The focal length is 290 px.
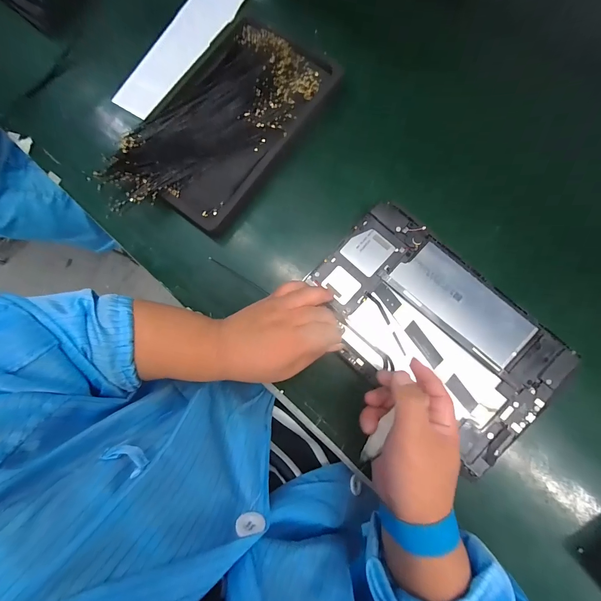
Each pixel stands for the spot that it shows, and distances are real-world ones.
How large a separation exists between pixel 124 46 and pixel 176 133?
249mm

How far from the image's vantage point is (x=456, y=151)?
60.8 cm

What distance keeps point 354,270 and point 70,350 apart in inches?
9.74

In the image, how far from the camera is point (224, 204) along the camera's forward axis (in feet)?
1.078

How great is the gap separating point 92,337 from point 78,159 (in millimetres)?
315

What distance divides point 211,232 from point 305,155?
0.142m

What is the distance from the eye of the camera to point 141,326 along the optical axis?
23.5 cm

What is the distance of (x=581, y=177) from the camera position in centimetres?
45.6

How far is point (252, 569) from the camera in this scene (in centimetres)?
17.5

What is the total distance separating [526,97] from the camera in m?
0.520

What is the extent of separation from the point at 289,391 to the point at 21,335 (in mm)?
222

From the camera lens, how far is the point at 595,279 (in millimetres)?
421

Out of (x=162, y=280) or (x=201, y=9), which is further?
(x=201, y=9)

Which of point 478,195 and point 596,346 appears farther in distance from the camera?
point 478,195

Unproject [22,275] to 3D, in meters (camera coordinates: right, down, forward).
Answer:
(-1.127, -0.102, 1.173)

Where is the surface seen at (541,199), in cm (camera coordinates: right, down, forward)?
(41.9, -17.5, 50.2)

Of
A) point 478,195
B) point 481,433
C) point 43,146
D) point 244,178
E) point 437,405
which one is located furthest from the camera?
point 478,195

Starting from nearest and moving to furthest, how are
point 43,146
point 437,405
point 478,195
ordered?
point 437,405 → point 43,146 → point 478,195

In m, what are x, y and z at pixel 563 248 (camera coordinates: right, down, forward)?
(0.423, -0.085, 0.466)

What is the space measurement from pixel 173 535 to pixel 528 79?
0.792 meters

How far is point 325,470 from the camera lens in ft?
0.961

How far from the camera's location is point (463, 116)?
0.589 metres

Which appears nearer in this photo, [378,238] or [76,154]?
[378,238]
